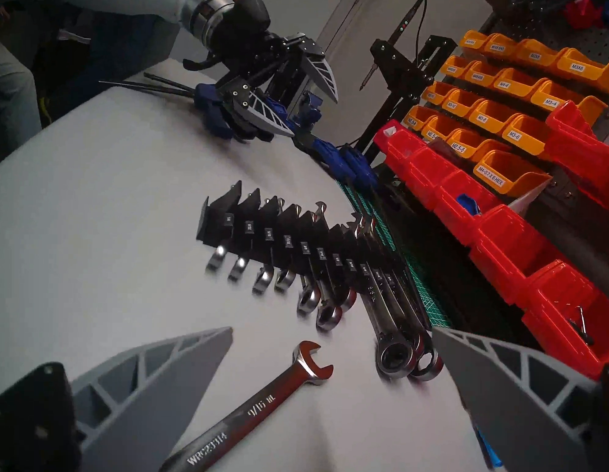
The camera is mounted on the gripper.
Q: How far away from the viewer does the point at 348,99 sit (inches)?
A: About 79.2 in.
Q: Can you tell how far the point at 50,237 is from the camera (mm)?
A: The depth is 170 mm.
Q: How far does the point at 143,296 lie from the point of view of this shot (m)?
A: 0.177 m.
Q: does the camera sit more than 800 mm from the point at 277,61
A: no
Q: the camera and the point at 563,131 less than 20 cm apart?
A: no
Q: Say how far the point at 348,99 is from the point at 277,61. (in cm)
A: Close to 180.2 cm.
